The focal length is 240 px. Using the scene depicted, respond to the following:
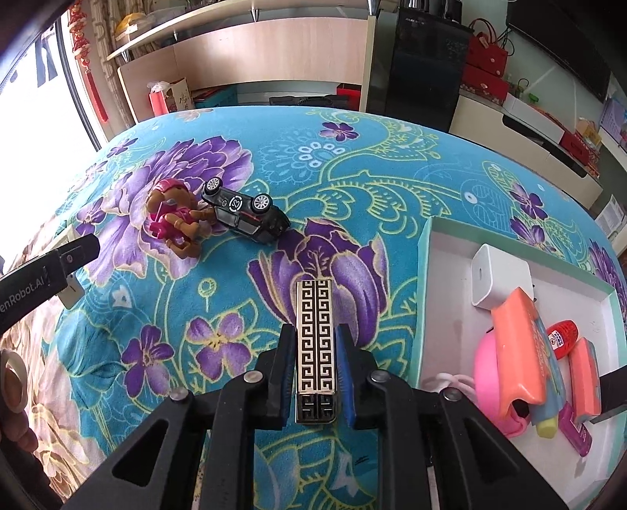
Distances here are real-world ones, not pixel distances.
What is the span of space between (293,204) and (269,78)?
1.351 m

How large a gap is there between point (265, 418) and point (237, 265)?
4.33 inches

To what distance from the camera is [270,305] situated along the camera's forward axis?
0.465ft

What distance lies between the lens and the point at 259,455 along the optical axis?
0.310 ft

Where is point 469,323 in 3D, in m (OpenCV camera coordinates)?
(0.102, 0.035, 0.128)

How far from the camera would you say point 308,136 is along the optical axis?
0.232 metres

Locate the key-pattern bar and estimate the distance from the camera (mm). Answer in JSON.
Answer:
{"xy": [315, 341], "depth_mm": 114}

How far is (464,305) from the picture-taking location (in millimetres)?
136

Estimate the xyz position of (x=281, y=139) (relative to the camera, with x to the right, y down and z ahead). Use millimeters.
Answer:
(-33, -141, 232)

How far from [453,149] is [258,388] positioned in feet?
1.016

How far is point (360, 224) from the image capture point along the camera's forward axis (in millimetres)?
173

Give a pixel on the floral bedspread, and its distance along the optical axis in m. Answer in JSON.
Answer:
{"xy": [352, 165], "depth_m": 0.205}

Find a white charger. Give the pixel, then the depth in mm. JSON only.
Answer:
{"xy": [500, 276], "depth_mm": 116}

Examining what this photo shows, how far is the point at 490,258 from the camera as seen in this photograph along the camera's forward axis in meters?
0.124

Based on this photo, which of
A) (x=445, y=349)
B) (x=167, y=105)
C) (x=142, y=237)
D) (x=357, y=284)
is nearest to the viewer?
(x=445, y=349)

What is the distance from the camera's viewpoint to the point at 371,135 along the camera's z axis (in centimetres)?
23.2

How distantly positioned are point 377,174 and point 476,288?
0.129 m

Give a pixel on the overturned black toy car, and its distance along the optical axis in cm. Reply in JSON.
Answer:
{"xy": [245, 214], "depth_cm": 14.6}

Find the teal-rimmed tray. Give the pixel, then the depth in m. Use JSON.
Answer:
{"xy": [424, 297], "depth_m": 0.110}

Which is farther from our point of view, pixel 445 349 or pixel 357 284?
pixel 357 284

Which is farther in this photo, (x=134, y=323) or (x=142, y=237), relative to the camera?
(x=142, y=237)

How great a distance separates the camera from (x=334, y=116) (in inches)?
10.08
